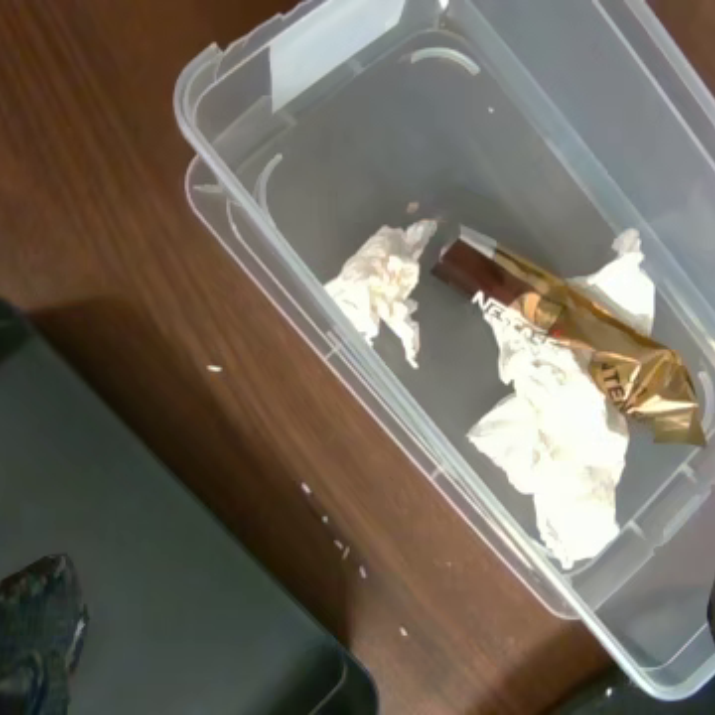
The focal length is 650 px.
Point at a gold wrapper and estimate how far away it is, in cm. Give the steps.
Position in the image: (642, 376)
Opposite edges: (460, 241), (699, 421)
Span in the image = sqrt((699 - 460)**2 + (421 - 241)**2) = 299 px
Actual span ~ 15.4 cm
Distance = focal length * actual span / span in the image = 650 * 15.4 / 299 = 33.5 cm
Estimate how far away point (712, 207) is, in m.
0.327
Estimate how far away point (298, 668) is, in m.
0.330
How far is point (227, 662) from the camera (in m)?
0.322
